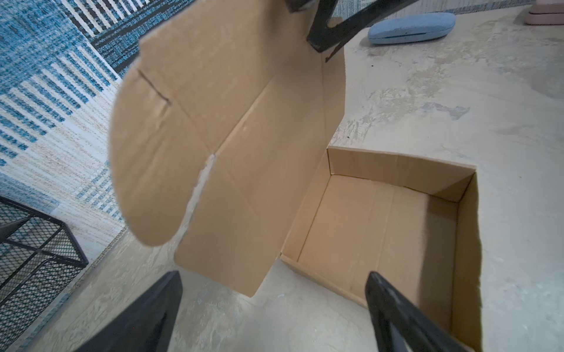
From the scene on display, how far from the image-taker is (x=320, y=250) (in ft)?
0.814

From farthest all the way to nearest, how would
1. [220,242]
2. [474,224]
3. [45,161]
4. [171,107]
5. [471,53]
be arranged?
[471,53] → [45,161] → [474,224] → [220,242] → [171,107]

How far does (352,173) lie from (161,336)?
0.879ft

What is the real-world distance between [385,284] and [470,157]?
28.1cm

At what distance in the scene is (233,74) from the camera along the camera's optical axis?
0.102 m

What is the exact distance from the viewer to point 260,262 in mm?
186

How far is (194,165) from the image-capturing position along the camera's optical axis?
0.094 m

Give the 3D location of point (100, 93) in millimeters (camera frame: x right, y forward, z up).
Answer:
(-302, 350, 127)

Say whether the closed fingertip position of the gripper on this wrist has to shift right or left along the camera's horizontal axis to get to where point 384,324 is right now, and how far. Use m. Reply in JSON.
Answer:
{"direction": "right", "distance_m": 0.047}

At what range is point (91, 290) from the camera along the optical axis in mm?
335

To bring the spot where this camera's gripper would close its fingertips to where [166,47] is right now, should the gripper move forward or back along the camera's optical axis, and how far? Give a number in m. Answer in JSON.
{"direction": "back", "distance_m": 0.021}

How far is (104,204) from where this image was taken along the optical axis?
386mm

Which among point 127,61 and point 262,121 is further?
point 127,61

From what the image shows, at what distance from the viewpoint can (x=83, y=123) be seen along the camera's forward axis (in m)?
0.340

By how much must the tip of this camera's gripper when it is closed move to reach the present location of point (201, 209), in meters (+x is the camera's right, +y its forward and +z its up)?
(-0.037, 0.015, 0.030)

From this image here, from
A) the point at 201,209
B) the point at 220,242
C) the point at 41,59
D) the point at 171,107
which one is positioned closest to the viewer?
the point at 171,107

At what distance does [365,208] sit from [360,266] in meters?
0.070

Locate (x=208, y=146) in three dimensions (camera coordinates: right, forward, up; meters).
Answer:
(-0.031, 0.100, 0.011)

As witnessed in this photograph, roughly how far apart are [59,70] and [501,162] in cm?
62.7

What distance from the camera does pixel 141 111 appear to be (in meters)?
0.069

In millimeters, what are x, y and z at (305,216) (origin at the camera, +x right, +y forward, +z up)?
(45, 258, -57)

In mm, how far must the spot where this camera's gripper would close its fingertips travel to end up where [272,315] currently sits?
167

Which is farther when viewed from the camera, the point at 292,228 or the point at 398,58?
the point at 398,58

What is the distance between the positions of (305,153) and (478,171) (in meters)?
0.220

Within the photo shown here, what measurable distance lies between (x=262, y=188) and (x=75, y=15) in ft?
1.346

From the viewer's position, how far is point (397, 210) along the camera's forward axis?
0.246m

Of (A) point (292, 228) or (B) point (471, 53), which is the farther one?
(B) point (471, 53)
